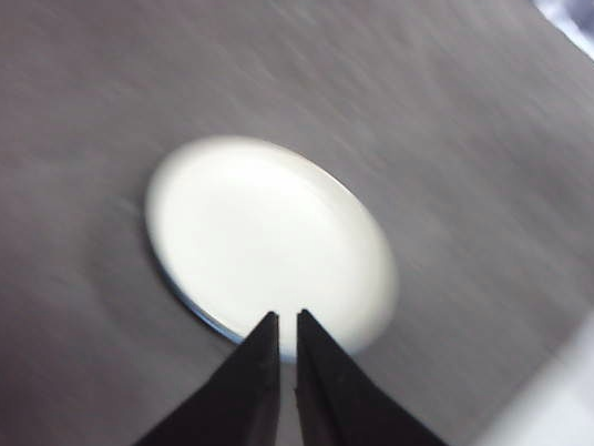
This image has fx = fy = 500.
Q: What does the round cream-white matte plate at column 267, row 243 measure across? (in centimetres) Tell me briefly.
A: Roughly 24.9 cm.
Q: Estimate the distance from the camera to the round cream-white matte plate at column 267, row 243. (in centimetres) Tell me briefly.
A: Somewhere near 45.2 cm.
